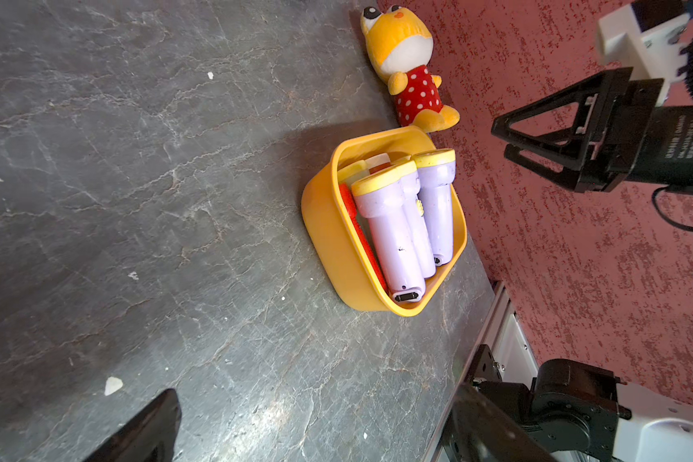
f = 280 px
1. how far left-right is the tray near [326, 238] relative to the hand
Right: 9 mm.
2. What is the depth value of the tray near [326, 238]?
a: 155 mm
b: 254 mm
b
